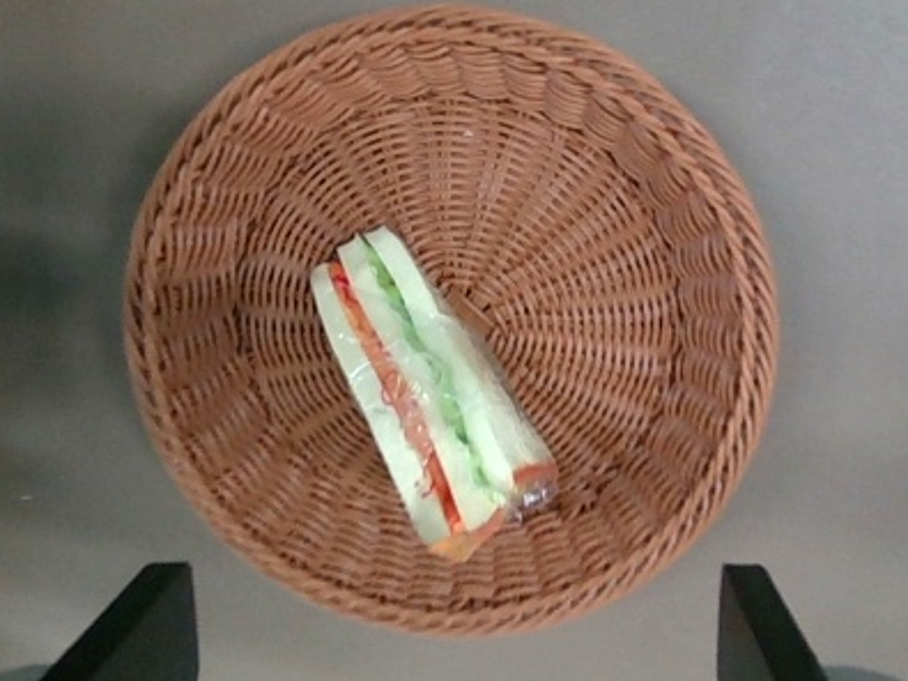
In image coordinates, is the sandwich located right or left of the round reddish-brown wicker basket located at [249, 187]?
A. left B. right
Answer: B. right
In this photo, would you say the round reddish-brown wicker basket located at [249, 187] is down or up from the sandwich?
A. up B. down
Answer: A. up
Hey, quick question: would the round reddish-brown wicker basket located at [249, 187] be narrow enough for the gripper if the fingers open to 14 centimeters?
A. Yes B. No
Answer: B. No
